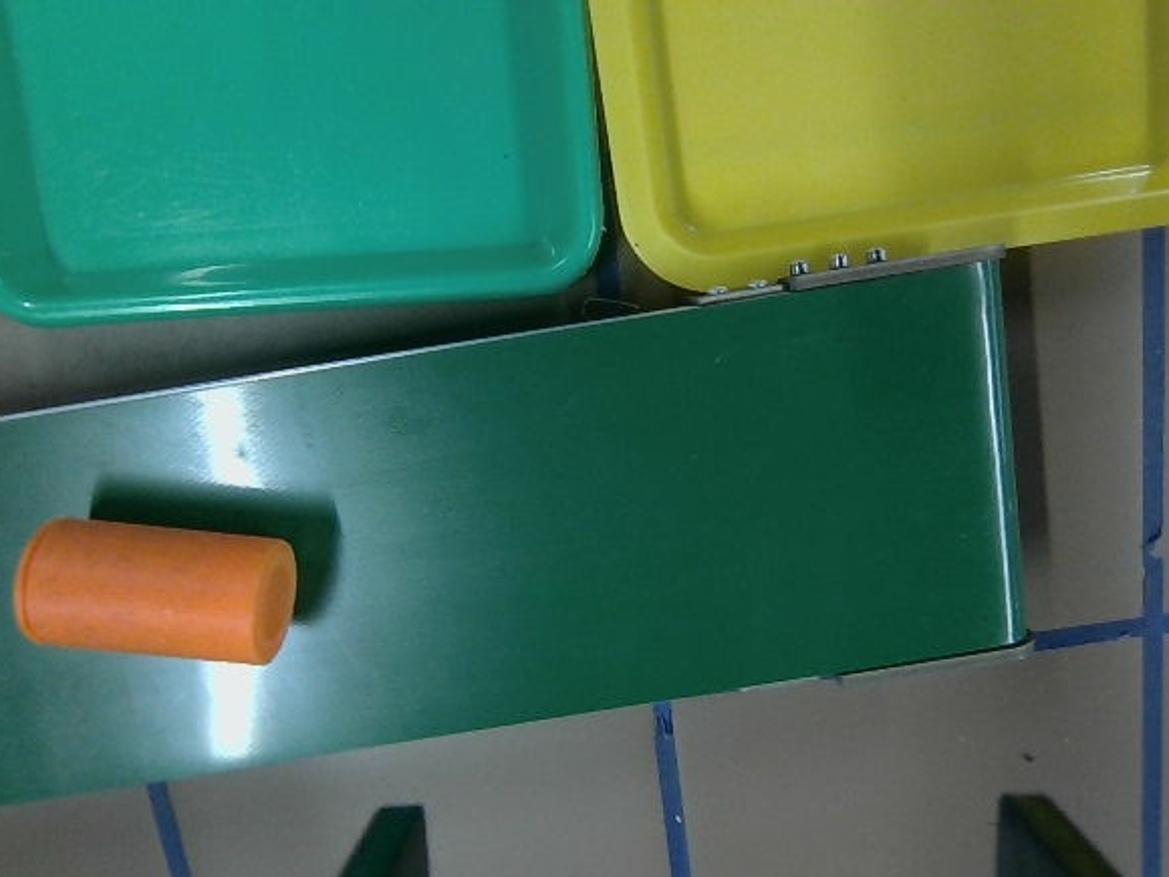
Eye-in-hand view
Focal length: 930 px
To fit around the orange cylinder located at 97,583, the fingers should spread four centimetres.
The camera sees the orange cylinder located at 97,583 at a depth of thirty-three centimetres.
